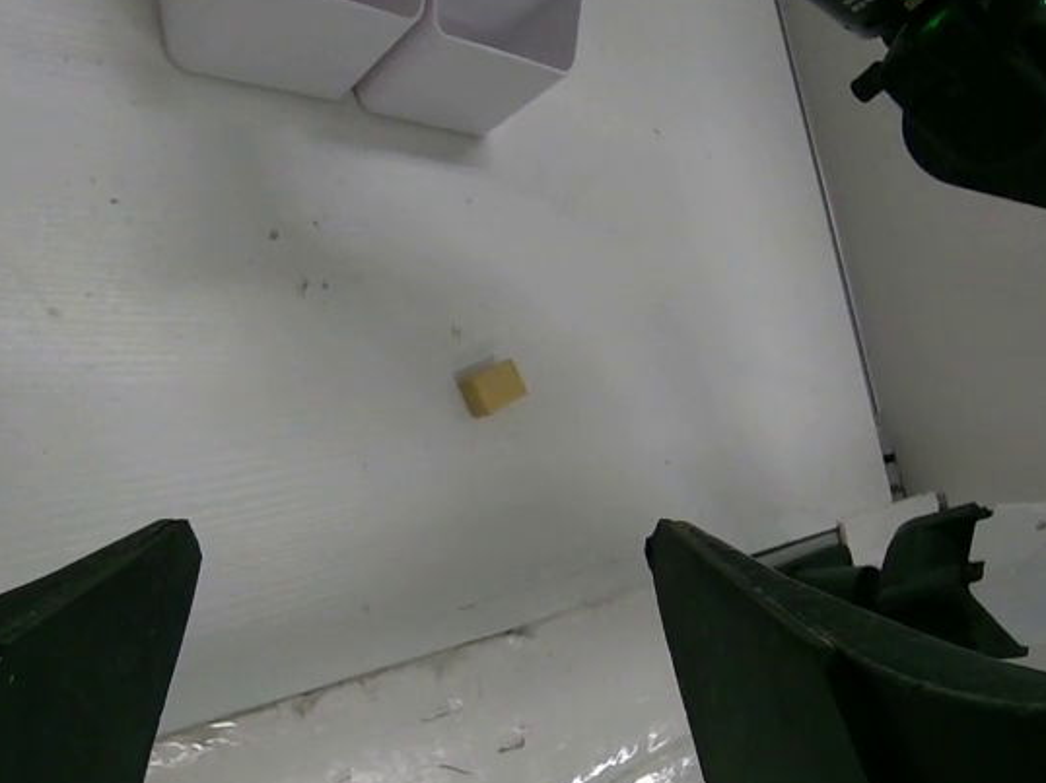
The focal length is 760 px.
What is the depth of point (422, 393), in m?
0.387
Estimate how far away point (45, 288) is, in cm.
28.9
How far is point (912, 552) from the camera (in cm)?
44.8
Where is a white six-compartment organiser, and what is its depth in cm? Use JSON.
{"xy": [453, 51], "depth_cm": 35.5}
